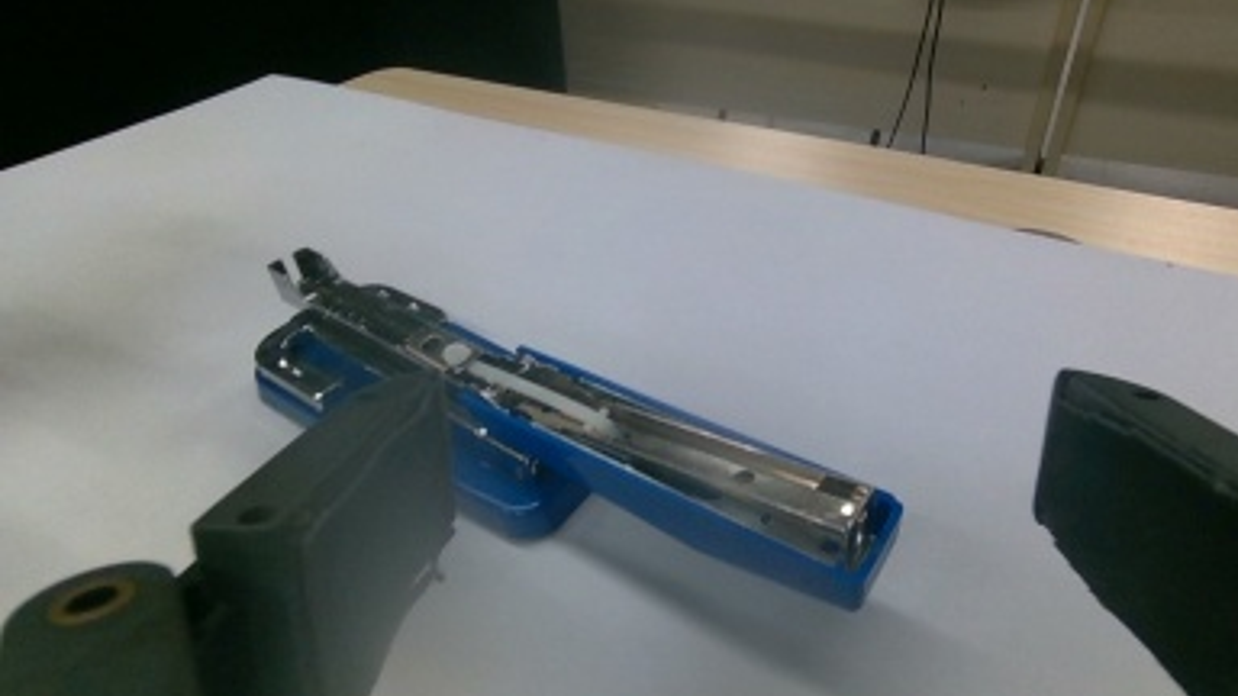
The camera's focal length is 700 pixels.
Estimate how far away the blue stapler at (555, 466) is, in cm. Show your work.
Actual span ≈ 4.6 cm
Edges: (527, 536), (594, 376)
Span in pixels = √((594 − 527)² + (536 − 376)²) = 173 px
Distance = focal length × actual span ÷ span in pixels = 700 × 4.6 ÷ 173 = 18.6 cm
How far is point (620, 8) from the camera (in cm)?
147.0
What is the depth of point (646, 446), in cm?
16.5
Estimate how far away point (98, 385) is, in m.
0.252
